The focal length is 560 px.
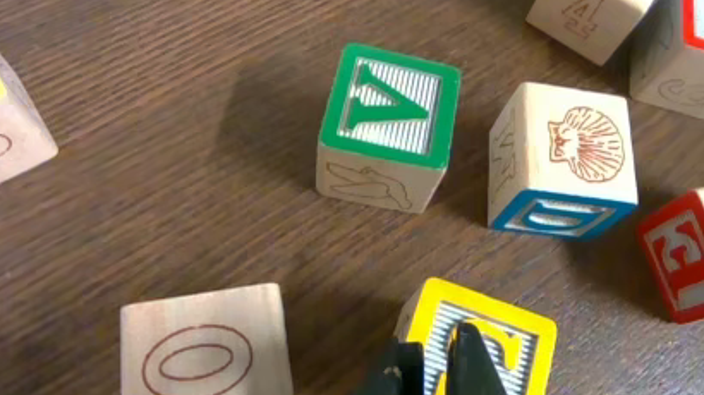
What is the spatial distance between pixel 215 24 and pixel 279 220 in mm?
67

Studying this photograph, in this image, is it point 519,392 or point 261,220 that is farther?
point 261,220

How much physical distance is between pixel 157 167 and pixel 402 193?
6.7 centimetres

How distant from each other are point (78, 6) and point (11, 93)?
0.052 meters

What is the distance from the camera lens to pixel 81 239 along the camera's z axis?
0.149 meters

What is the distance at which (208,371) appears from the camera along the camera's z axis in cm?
10.9

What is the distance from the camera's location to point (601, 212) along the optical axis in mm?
135

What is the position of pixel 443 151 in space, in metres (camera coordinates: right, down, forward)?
(0.022, -0.011, 0.130)

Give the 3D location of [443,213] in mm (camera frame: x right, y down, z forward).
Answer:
(26, 5, 157)

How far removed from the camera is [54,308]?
0.142 m

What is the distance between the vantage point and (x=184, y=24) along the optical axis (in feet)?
0.572

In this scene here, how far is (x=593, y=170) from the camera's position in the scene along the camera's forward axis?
130 mm

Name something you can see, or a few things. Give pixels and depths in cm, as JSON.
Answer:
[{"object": "shell cube", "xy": [562, 158], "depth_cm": 13.1}, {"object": "green-framed cube", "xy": [385, 124], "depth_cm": 13.2}, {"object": "O-outline cube", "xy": [203, 370], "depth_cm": 10.9}]

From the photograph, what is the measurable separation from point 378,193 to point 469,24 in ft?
0.246

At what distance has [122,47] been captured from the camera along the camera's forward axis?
17.0 cm

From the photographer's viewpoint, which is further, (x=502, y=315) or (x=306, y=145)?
(x=306, y=145)

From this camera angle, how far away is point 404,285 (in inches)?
5.85
